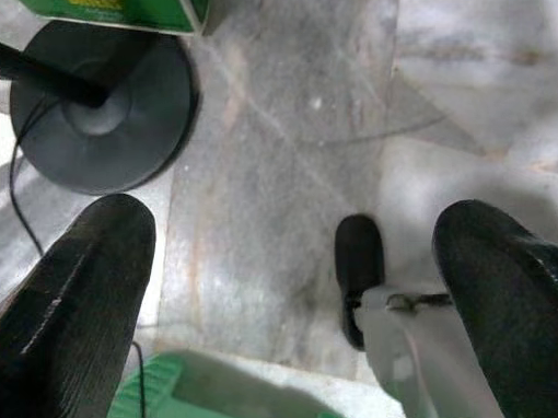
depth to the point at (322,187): 26.3 inches
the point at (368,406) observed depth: 26.4 inches
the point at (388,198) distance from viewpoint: 26.1 inches
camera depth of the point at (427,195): 26.0 inches
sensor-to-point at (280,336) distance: 26.7 inches
